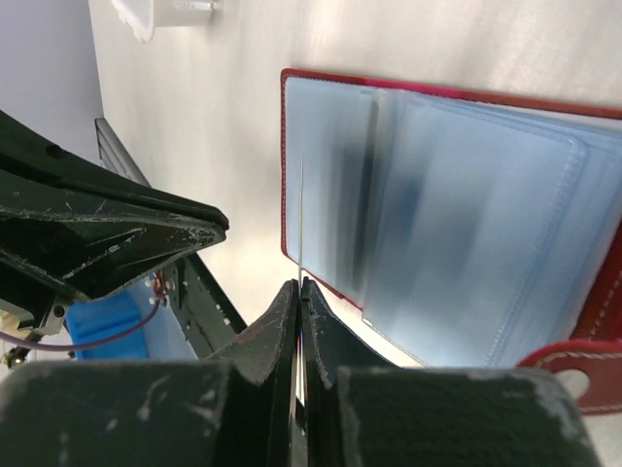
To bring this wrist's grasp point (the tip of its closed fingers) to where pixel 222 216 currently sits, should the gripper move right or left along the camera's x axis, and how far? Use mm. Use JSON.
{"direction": "left", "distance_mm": 40}

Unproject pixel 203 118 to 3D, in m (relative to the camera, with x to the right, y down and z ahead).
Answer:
(-0.081, -0.089, 0.286)

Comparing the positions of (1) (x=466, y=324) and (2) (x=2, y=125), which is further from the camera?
(2) (x=2, y=125)

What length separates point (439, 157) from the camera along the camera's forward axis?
124mm

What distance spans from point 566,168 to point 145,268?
0.18 meters

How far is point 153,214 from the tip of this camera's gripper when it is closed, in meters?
0.08

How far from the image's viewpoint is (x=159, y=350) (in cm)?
63.2

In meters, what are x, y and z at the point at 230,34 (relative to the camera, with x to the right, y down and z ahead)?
(-0.048, -0.121, 0.227)

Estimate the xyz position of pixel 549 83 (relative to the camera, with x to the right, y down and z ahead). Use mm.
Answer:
(64, -41, 100)

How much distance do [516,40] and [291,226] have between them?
132mm

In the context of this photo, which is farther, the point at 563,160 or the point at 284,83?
the point at 284,83

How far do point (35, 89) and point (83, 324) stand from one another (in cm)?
38.3

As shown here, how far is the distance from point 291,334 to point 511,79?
94 mm

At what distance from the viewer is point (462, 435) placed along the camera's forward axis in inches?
1.19

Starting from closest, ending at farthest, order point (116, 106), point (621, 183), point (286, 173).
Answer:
1. point (621, 183)
2. point (286, 173)
3. point (116, 106)

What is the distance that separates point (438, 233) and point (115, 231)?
14.3 centimetres

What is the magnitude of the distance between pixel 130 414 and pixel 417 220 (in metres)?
0.12

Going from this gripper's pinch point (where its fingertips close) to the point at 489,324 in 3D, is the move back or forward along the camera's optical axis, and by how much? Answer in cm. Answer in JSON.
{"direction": "back", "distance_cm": 2.7}

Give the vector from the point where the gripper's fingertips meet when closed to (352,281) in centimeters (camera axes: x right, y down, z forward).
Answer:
(2.2, 0.0, 2.2)

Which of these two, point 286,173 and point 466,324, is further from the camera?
point 286,173

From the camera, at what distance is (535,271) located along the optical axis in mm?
107

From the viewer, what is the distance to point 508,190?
0.356 ft

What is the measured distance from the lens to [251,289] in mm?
289

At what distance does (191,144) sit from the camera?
0.32m

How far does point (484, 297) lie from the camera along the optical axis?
0.12 meters

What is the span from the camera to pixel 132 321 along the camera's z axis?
686 millimetres

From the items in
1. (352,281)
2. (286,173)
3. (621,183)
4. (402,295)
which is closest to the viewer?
(621,183)
